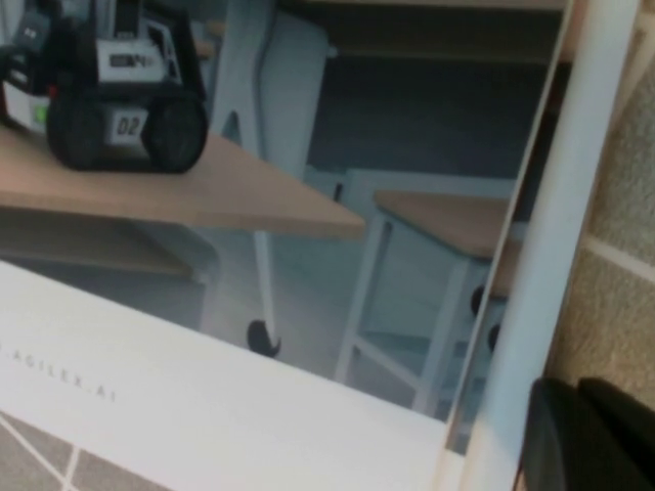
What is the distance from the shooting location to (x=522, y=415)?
126 mm

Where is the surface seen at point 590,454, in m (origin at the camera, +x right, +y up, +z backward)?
(0.037, -0.027, -0.088)

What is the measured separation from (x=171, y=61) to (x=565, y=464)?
111mm

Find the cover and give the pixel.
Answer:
[257, 205]

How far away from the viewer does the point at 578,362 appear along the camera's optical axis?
5.11 inches

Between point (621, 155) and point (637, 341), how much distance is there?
37 millimetres

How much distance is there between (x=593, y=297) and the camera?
12.6cm

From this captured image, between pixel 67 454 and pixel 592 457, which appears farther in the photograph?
pixel 67 454

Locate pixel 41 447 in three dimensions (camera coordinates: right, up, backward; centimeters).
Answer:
(-10.1, -6.7, -22.3)

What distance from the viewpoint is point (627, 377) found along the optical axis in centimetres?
12.6

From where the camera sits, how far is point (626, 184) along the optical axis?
12.0 cm

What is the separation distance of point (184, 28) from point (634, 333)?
11.3 cm

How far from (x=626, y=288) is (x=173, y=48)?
10.7 cm

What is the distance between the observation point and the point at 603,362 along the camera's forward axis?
0.128 m

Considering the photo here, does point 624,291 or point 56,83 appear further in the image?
point 56,83

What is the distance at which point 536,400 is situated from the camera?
4.34 inches

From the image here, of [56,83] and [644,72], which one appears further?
[56,83]

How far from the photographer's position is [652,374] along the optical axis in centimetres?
12.4
